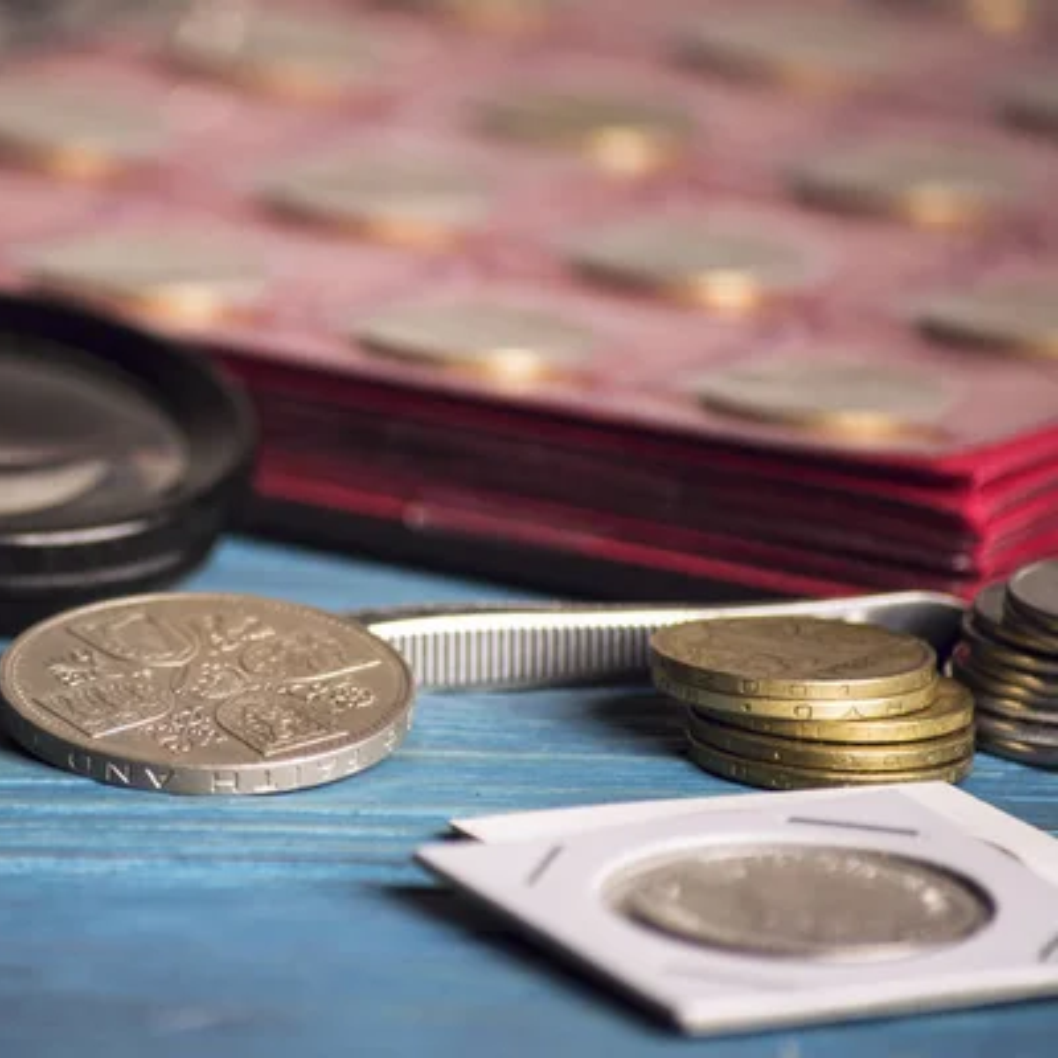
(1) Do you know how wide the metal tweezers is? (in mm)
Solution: Approx. 8 mm
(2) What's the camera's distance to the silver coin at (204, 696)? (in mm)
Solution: Approx. 405 mm
